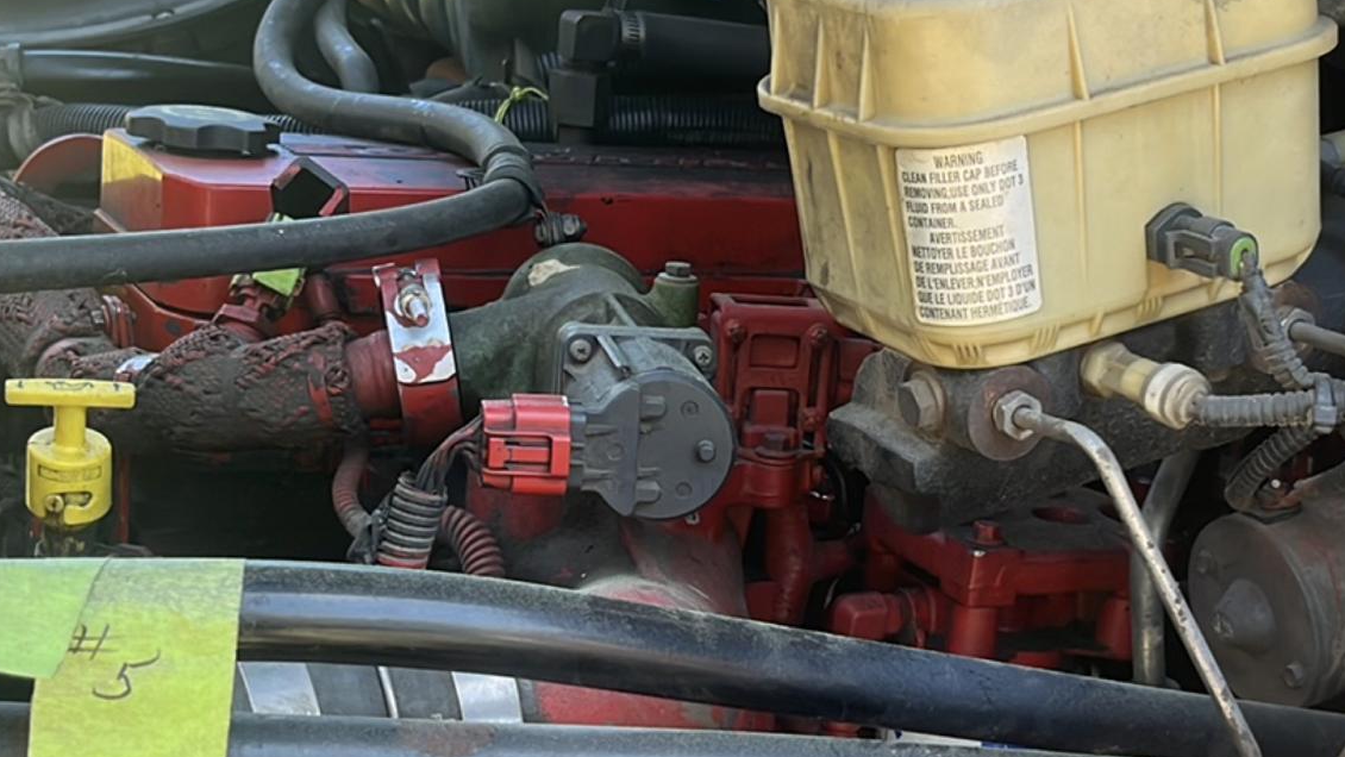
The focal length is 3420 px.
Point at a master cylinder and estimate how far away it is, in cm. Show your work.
Pixel: (1046, 107)
Opposite edges: (799, 202), (1313, 7)
Span in pixels = √((1313 - 799)² + (202 - 7)²) = 550 px
True span ≈ 20.3 cm
Depth = focal length × true span / span in pixels = 3420 × 20.3 / 550 = 126.2 cm
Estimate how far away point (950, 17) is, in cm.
121.1
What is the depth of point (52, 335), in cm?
146.2
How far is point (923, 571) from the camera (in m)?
1.462
